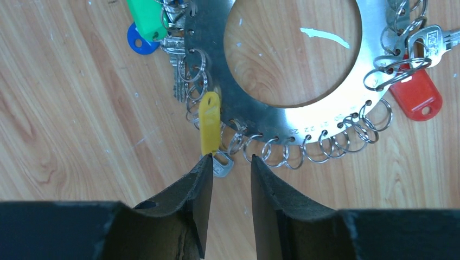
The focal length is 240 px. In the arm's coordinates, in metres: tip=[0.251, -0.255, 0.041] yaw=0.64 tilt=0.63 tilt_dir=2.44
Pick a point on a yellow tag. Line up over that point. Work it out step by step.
Yellow tag: pixel (210, 104)
Going straight down, the gripper lands at: (238, 145)
Gap right in the picture ≈ -0.016 m
Gap up in the picture ≈ 0.033 m
Picture right, in the arm's axes = (cos(yaw), sin(yaw)) = (cos(0.64), sin(0.64)) = (0.802, 0.597)
Picture up, in the arm's axes = (-sin(yaw), cos(yaw)) = (-0.597, 0.802)
Move = gap right * picture right + gap up * picture up = -0.016 * (0.802, 0.597) + 0.033 * (-0.597, 0.802) = (-0.033, 0.017) m
New position = tip + move = (0.251, -0.255) + (-0.033, 0.017) = (0.218, -0.238) m
Length of the move = sqrt((-0.033)^2 + 0.017^2) = 0.037 m
Already lined up (within 0.02 m)? 0.037 >= 0.02, so no
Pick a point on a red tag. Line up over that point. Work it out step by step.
Red tag: pixel (416, 93)
Going straight down, the gripper lands at: (238, 145)
Gap right in the picture ≈ 0.116 m
Gap up in the picture ≈ 0.042 m
Picture right, in the arm's axes = (cos(yaw), sin(yaw)) = (cos(0.64), sin(0.64)) = (0.802, 0.597)
Picture up, in the arm's axes = (-sin(yaw), cos(yaw)) = (-0.597, 0.802)
Move = gap right * picture right + gap up * picture up = 0.116 * (0.802, 0.597) + 0.042 * (-0.597, 0.802) = (0.068, 0.103) m
New position = tip + move = (0.251, -0.255) + (0.068, 0.103) = (0.319, -0.152) m
Length of the move = sqrt(0.068^2 + 0.103^2) = 0.123 m
Already lined up (within 0.02 m)? 0.123 >= 0.02, so no
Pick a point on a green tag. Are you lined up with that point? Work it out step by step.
Green tag: pixel (147, 21)
Going straight down, the gripper lands at: (238, 145)
Gap right in the picture ≈ -0.061 m
Gap up in the picture ≈ 0.085 m
Picture right, in the arm's axes = (cos(yaw), sin(yaw)) = (cos(0.64), sin(0.64)) = (0.802, 0.597)
Picture up, in the arm's axes = (-sin(yaw), cos(yaw)) = (-0.597, 0.802)
Move = gap right * picture right + gap up * picture up = -0.061 * (0.802, 0.597) + 0.085 * (-0.597, 0.802) = (-0.100, 0.032) m
New position = tip + move = (0.251, -0.255) + (-0.100, 0.032) = (0.151, -0.223) m
Length of the move = sqrt((-0.100)^2 + 0.032^2) = 0.105 m
Lined up (within 0.02 m)? 0.105 >= 0.02, so no
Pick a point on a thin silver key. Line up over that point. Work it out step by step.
Thin silver key: pixel (440, 40)
Going straight down, the gripper lands at: (238, 145)
Gap right in the picture ≈ 0.121 m
Gap up in the picture ≈ 0.074 m
Picture right, in the arm's axes = (cos(yaw), sin(yaw)) = (cos(0.64), sin(0.64)) = (0.802, 0.597)
Picture up, in the arm's axes = (-sin(yaw), cos(yaw)) = (-0.597, 0.802)
Move = gap right * picture right + gap up * picture up = 0.121 * (0.802, 0.597) + 0.074 * (-0.597, 0.802) = (0.053, 0.132) m
New position = tip + move = (0.251, -0.255) + (0.053, 0.132) = (0.304, -0.123) m
Length of the move = sqrt(0.053^2 + 0.132^2) = 0.142 m
Already lined up (within 0.02 m)? 0.142 >= 0.02, so no
